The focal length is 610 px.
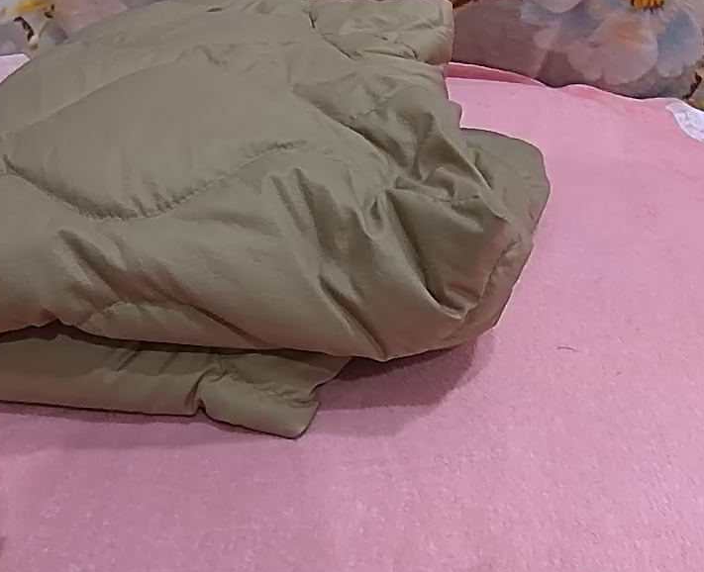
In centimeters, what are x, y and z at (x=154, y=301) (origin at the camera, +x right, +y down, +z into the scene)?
(-5.7, 0.3, 17.4)

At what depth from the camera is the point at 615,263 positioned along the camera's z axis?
0.307 metres

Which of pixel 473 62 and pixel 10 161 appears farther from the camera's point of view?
pixel 473 62

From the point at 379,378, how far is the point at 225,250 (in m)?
0.080

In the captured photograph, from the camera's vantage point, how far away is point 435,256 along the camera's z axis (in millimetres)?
178

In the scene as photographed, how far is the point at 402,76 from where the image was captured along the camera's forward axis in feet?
0.858

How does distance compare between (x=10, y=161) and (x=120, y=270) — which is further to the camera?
(x=10, y=161)

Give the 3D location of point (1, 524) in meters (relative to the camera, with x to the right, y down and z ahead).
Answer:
(-0.114, 0.067, 0.162)

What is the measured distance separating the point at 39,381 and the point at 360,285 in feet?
0.382

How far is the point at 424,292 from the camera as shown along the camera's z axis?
6.99 inches

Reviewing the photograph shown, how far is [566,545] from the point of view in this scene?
0.496ft

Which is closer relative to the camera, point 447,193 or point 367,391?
point 447,193

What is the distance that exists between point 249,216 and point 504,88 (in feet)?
1.523

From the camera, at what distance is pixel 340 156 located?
0.661ft

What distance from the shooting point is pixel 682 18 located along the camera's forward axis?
56.7 centimetres

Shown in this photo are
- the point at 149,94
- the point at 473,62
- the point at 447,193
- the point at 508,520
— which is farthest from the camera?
the point at 473,62

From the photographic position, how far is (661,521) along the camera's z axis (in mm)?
157

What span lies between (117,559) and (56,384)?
2.75 inches

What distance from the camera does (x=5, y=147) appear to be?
20.2 centimetres

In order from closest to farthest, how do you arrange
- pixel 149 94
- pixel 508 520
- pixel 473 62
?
pixel 508 520, pixel 149 94, pixel 473 62

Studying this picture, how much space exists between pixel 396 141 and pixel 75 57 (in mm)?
162

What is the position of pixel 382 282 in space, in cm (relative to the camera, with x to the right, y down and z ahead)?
(0.9, -0.1, 17.7)

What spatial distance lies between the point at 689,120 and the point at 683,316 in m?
0.427
